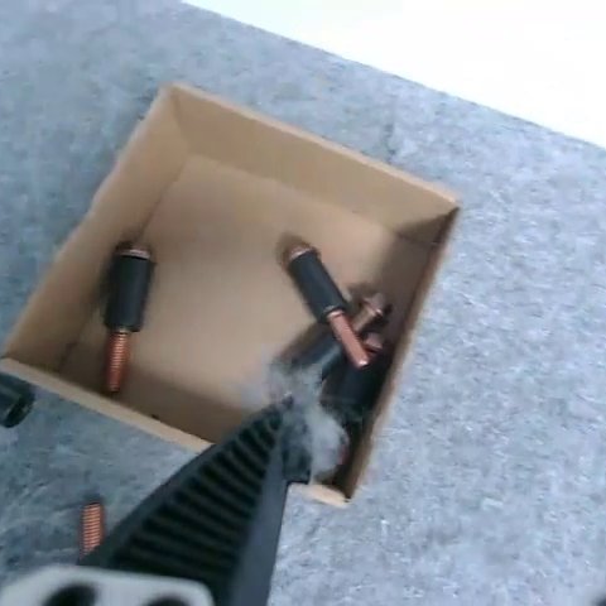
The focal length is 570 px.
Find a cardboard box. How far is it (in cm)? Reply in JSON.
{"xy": [211, 179], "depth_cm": 31.8}
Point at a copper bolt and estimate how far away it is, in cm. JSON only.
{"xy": [94, 514], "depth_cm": 25.7}
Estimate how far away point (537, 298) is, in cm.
32.2
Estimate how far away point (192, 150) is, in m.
0.317
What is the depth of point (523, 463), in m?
0.291
